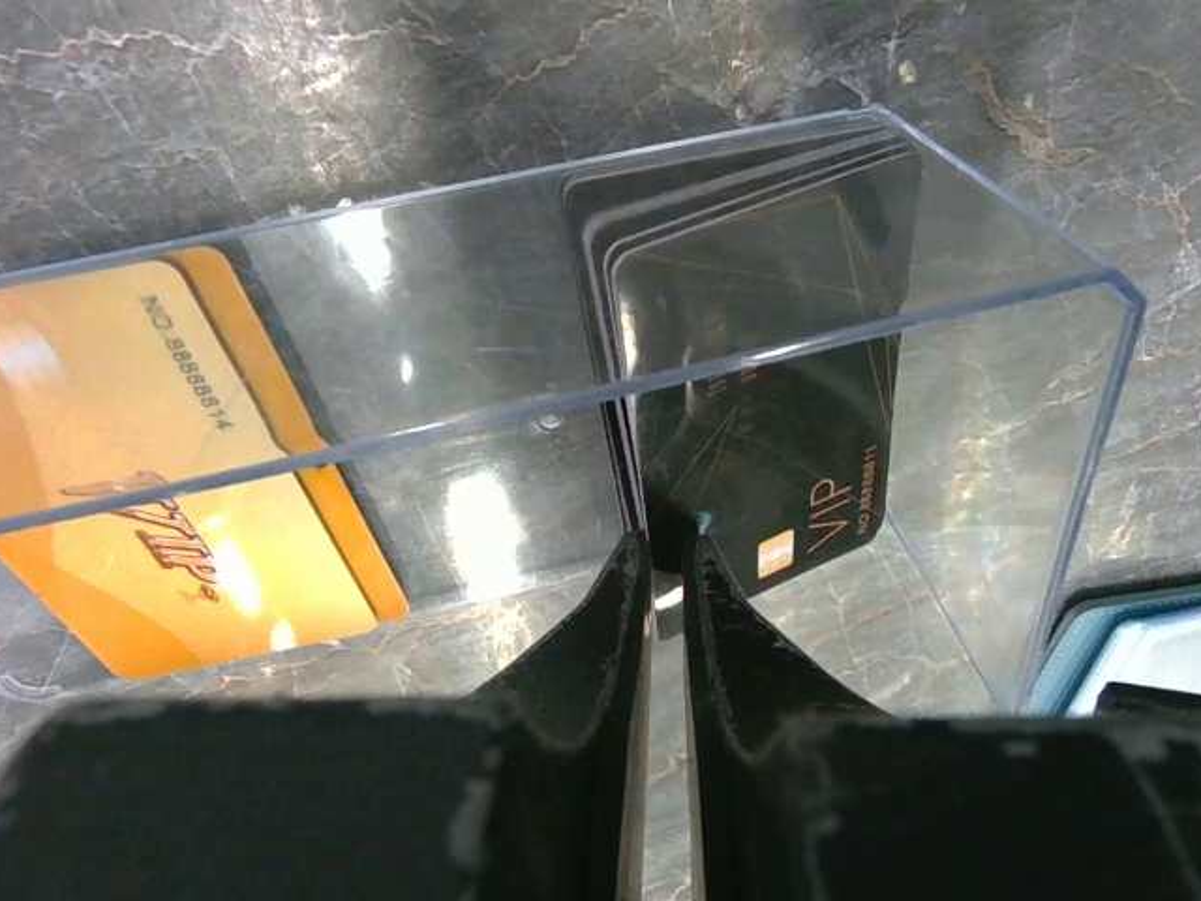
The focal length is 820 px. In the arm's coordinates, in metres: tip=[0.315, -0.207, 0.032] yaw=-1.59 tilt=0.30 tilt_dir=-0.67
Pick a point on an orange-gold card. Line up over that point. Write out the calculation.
Orange-gold card: at (66, 393)
Where the gripper would land: (646, 470)
Gap right in the picture ≈ -0.094 m
Gap up in the picture ≈ 0.035 m
Picture right, in the arm's axes = (cos(yaw), sin(yaw)) = (cos(-1.59), sin(-1.59)) = (-0.019, -1.000)
Picture up, in the arm's axes = (-sin(yaw), cos(yaw)) = (1.000, -0.019)
Move = gap right * picture right + gap up * picture up = -0.094 * (-0.019, -1.000) + 0.035 * (1.000, -0.019) = (0.037, 0.093) m
New position = tip + move = (0.315, -0.207) + (0.037, 0.093) = (0.352, -0.114) m
Distance to move = sqrt(0.037^2 + 0.093^2) = 0.100 m
Already lined up (within 0.02 m)? 0.100 >= 0.02, so no
